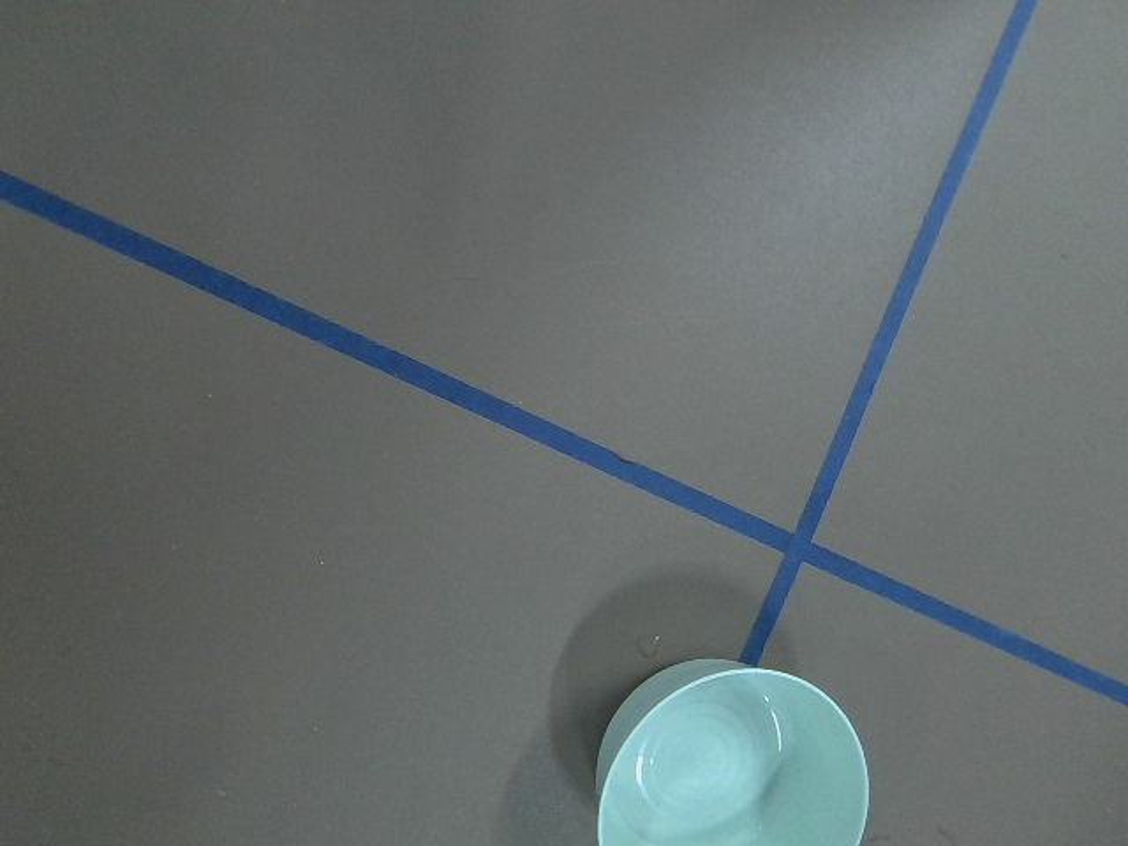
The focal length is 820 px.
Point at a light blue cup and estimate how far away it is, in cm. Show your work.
Location: (723, 753)
Edges: (600, 752), (860, 752)
Apparent span = 860 - 600 = 260 px
True span ~ 11.1 cm
Depth = focal length * true span / apparent span = 820 * 11.1 / 260 = 35.0 cm
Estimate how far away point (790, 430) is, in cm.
37.9
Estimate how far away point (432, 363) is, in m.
0.345
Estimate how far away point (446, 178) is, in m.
0.341
